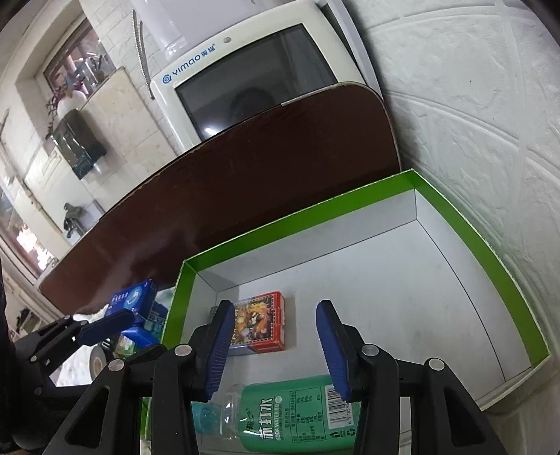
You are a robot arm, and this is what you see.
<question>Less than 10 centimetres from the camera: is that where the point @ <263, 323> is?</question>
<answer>no</answer>
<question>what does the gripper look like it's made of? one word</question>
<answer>plastic</answer>
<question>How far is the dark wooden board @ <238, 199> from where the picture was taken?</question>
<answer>about 23.4 centimetres</answer>
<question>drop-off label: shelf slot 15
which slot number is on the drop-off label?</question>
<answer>slot 15</answer>
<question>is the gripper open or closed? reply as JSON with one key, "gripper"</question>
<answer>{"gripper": "open"}</answer>
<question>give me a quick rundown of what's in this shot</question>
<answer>A black gripper is reaching over a pale bin with a green rim, which holds a green bottle-like item lying on its side and a small orange-red box. Behind it are a dark brown curved panel and a white-framed screen, with a white textured wall on the right. More packaged items, including a blue box, sit to the left of the bin.</answer>
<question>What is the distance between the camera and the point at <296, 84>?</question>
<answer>about 20.9 centimetres</answer>
